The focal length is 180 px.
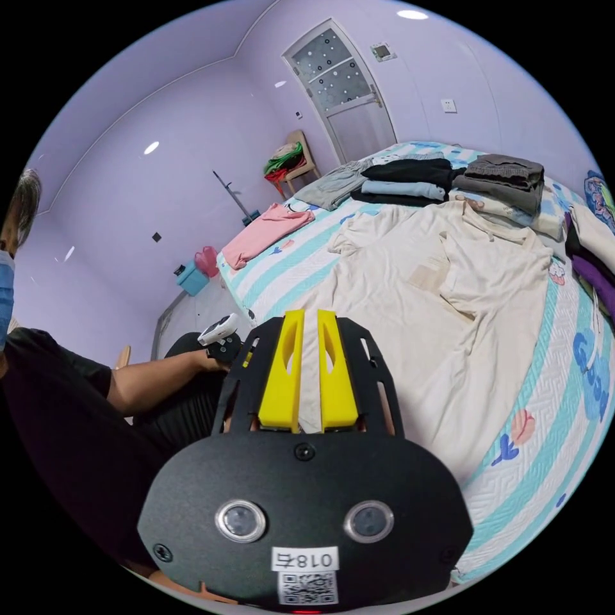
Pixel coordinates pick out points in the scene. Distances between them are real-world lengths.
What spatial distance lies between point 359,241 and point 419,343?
27.1cm

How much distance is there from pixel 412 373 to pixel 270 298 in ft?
1.071

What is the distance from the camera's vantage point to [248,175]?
167.2 cm

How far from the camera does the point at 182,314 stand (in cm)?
183.9

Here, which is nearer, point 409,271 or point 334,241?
point 409,271

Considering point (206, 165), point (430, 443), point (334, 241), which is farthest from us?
point (206, 165)

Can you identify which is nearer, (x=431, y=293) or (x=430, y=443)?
(x=430, y=443)

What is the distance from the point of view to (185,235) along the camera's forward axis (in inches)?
68.34

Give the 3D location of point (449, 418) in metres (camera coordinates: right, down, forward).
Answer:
(0.171, 0.128, 0.157)

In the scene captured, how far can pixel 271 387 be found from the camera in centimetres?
6.9

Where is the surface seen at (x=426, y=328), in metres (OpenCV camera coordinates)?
(0.170, 0.023, 0.228)

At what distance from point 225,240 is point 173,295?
1.040 meters

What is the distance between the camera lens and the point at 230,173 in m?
1.571

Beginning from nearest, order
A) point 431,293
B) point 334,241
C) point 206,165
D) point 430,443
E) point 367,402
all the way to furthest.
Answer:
point 367,402 → point 430,443 → point 431,293 → point 334,241 → point 206,165

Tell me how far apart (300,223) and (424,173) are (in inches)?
15.84

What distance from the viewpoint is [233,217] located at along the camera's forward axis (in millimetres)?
1894

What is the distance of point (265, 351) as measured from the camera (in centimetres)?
8.5

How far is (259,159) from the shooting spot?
1598 millimetres

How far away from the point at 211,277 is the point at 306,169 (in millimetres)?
1684

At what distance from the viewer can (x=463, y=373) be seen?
175 mm

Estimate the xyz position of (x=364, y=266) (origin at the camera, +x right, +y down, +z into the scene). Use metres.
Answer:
(0.110, -0.092, 0.341)

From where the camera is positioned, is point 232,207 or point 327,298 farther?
point 232,207

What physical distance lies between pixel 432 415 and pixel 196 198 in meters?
2.453
